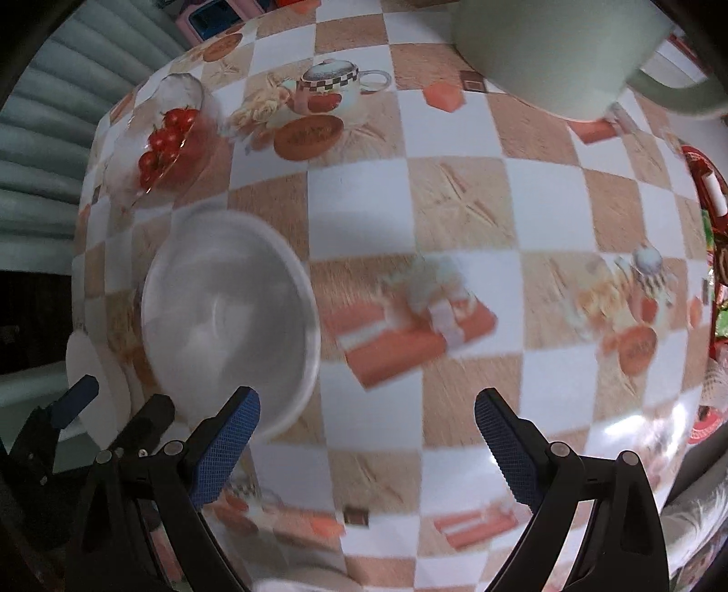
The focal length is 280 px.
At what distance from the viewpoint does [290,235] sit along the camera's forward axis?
0.177m

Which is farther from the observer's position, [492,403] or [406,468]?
[406,468]

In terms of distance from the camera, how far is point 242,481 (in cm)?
19.2

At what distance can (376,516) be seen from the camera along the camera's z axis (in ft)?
0.563

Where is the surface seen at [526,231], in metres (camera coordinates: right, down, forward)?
(0.100, -0.046, 0.151)

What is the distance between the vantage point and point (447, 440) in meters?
0.162

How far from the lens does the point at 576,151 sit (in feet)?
0.459

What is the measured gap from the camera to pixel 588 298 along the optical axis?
0.143m

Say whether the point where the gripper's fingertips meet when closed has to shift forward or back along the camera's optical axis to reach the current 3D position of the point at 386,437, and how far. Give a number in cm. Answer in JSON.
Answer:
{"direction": "forward", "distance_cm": 4.0}

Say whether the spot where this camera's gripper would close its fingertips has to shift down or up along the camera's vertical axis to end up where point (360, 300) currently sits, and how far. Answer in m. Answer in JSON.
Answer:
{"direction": "up", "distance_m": 0.039}

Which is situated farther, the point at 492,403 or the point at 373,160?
the point at 373,160

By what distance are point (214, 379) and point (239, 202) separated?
135mm

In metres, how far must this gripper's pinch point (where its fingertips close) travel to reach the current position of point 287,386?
0.063

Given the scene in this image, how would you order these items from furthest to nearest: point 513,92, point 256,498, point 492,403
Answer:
point 256,498, point 513,92, point 492,403

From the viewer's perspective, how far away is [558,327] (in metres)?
0.148

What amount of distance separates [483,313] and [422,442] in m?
0.092

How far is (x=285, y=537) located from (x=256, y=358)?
0.183 m

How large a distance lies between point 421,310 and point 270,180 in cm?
13.9

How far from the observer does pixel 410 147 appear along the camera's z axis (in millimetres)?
162

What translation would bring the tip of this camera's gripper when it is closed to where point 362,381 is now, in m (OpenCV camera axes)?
(-0.004, 0.012, 0.042)

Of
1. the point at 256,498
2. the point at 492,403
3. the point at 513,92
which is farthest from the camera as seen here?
the point at 256,498

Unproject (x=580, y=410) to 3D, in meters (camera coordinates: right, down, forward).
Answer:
(0.151, 0.075, 0.144)

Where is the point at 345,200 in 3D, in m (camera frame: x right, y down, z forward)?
(-0.014, -0.066, 0.170)

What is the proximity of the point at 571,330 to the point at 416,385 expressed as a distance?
110 millimetres

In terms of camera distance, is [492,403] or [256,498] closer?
[492,403]

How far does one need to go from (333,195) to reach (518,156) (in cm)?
12.9

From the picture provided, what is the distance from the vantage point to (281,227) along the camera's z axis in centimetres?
17.8
